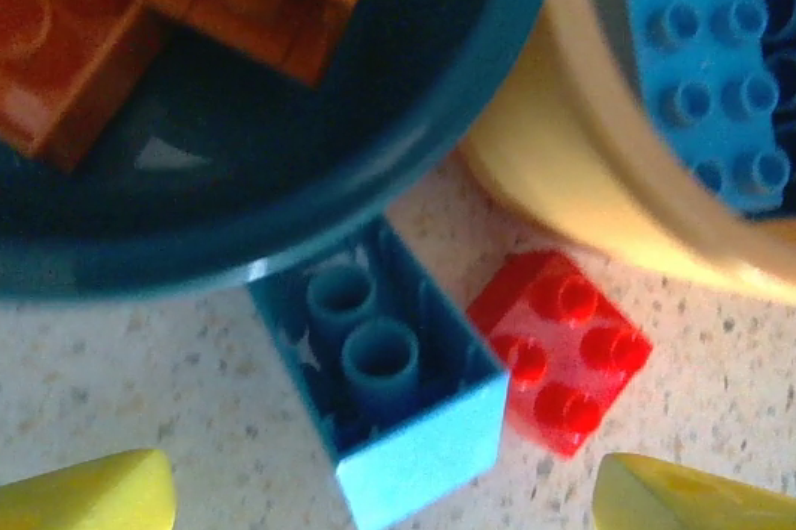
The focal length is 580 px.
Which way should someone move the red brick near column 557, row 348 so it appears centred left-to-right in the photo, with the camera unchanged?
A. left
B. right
A
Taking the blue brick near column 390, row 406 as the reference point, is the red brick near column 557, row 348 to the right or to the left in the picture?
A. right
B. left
A
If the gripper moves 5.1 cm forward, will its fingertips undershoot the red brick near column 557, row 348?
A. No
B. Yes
A
